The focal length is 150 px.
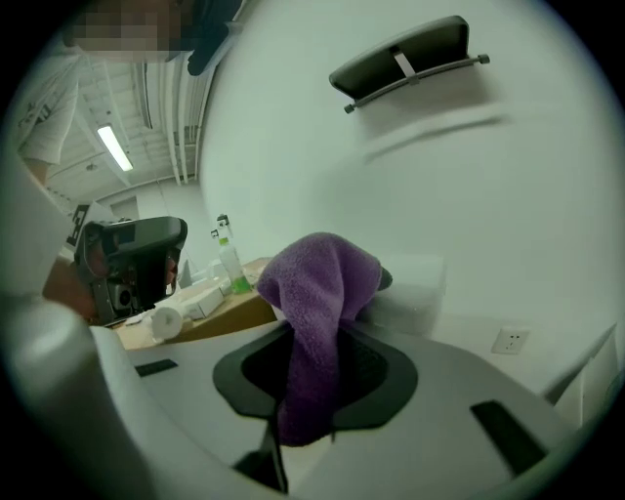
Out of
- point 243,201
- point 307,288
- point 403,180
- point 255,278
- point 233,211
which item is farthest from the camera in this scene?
point 233,211

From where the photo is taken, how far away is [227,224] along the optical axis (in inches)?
59.43

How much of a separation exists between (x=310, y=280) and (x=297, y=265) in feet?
0.041

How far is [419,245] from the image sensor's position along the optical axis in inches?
10.84

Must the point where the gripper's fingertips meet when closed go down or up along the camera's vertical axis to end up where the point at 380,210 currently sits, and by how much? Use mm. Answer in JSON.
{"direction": "up", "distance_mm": 142}

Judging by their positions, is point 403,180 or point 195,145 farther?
point 195,145

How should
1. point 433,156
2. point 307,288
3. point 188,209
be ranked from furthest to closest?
point 188,209, point 433,156, point 307,288

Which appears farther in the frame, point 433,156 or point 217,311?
point 217,311

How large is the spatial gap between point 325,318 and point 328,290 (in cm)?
1.8

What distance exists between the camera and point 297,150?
44.4 cm

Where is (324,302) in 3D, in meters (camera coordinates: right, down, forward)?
(0.006, 0.033, 0.088)

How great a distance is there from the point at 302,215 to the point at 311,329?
1.569 ft

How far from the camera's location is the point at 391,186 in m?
0.284

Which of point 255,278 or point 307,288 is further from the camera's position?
point 255,278

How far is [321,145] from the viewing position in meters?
0.373

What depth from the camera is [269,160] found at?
578mm

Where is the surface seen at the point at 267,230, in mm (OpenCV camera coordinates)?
(-259, -99, 780)

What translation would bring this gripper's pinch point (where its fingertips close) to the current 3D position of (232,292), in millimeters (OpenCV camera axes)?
(-278, 98, 360)

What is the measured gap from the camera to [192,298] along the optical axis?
1.159ft

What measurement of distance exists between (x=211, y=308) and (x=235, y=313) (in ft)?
0.271

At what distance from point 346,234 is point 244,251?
108.9 centimetres

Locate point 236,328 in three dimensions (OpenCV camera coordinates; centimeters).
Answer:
(-21.1, 21.5, 34.6)

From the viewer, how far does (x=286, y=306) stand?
3.43 inches

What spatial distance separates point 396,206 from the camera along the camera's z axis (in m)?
0.289

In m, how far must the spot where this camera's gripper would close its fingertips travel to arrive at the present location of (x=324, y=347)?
0.031

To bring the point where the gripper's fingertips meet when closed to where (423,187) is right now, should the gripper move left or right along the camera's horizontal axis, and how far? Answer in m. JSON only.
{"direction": "right", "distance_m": 0.217}

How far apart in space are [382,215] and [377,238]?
5.8 centimetres
